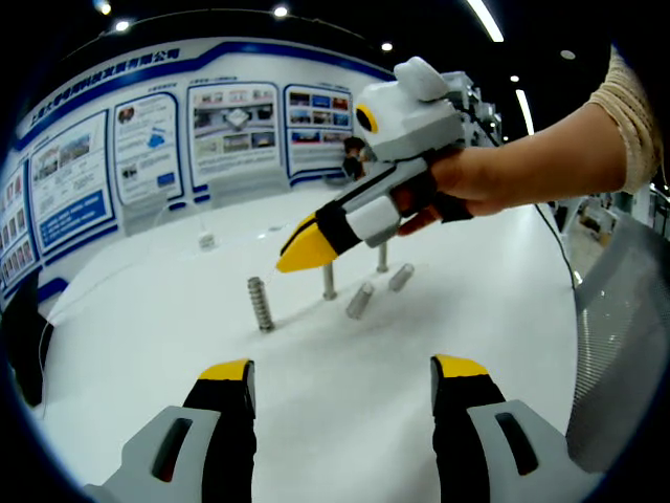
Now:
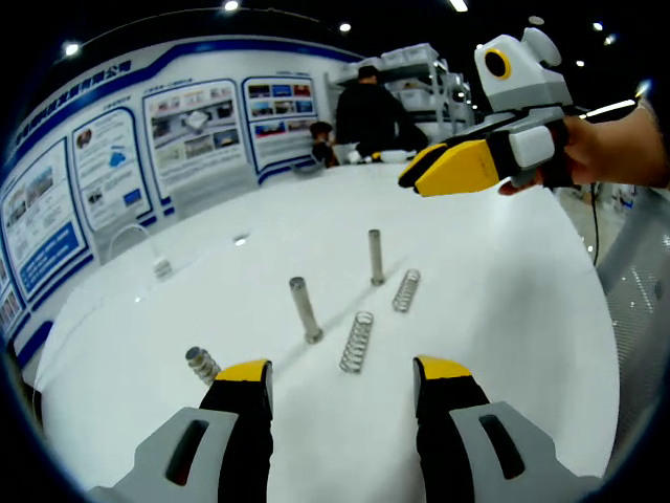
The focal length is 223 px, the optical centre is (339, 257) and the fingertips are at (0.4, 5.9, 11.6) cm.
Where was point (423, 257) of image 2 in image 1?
[420, 259]
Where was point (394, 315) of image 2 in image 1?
[388, 292]
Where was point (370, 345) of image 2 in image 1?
[368, 306]
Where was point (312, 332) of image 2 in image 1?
[329, 293]
